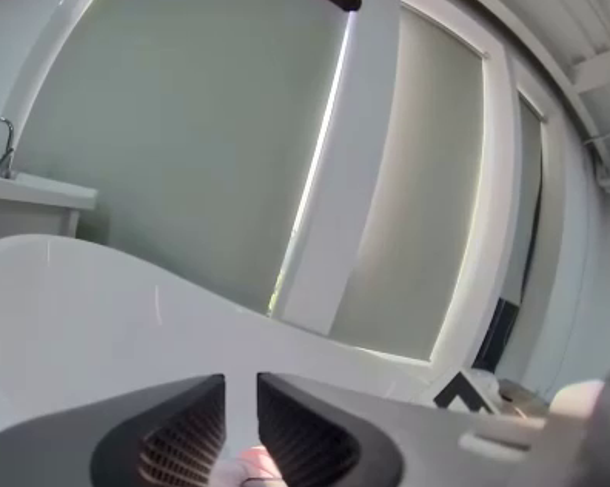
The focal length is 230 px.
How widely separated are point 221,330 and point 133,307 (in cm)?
29.2

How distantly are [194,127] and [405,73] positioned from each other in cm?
110.8

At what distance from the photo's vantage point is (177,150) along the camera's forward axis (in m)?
0.84

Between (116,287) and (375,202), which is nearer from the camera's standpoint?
(116,287)

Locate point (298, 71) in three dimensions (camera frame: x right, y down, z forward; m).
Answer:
(0.007, -0.798, 0.965)

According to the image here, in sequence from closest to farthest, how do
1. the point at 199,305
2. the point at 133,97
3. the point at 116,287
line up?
the point at 116,287 < the point at 199,305 < the point at 133,97

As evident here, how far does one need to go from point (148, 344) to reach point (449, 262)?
140.0cm

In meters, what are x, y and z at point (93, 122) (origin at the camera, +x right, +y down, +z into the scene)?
(-0.925, -0.600, 0.715)

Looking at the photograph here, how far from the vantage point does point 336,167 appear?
875 mm

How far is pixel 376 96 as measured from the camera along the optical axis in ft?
3.03

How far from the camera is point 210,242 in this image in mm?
892

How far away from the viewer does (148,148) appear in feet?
2.63

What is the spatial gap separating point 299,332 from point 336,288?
0.21m

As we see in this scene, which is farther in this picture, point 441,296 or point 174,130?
point 441,296

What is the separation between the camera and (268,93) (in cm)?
93.3

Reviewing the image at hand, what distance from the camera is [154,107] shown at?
0.80 metres

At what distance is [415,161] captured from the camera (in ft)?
3.64

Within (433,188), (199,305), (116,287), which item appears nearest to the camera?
(116,287)

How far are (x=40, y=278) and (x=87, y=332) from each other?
7.02 inches

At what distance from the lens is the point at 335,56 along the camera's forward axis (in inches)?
39.79

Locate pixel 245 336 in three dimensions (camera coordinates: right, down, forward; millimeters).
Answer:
(-190, 316, 720)

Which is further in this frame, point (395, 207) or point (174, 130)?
point (395, 207)

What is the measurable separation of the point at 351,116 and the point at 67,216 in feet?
3.74
